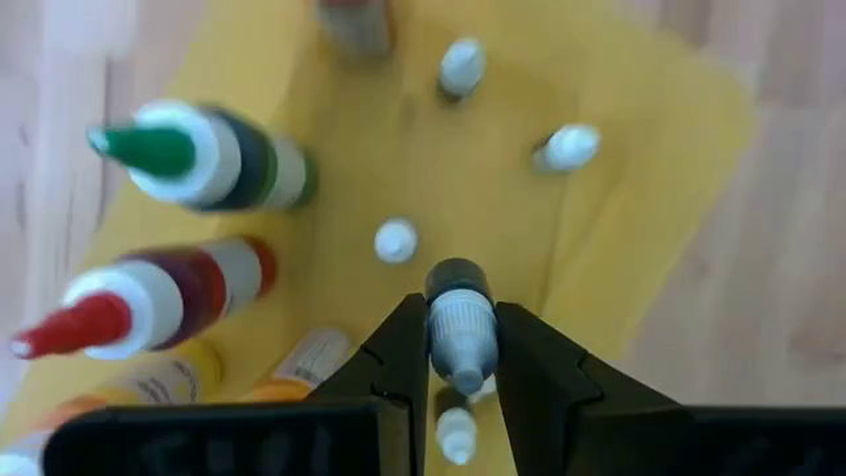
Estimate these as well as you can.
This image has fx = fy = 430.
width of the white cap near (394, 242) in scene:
1.8 cm
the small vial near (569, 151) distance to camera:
17.3 cm
